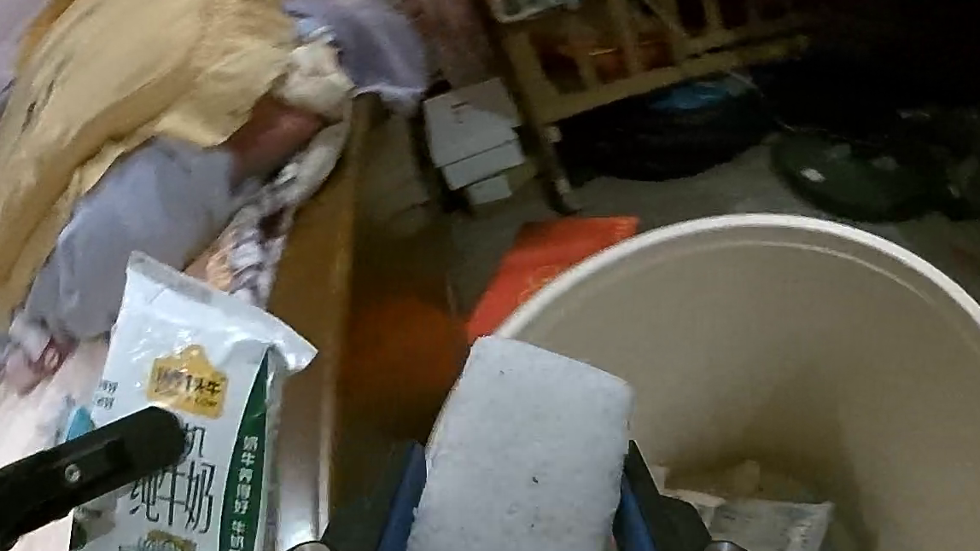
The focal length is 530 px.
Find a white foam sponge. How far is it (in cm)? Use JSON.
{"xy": [531, 434], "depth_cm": 10.1}
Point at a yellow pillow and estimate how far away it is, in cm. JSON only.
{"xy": [175, 42], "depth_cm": 37.0}
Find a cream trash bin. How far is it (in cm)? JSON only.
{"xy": [801, 346], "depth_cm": 27.8}
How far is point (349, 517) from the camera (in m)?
0.091
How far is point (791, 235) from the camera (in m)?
0.238
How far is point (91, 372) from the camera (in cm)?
47.8
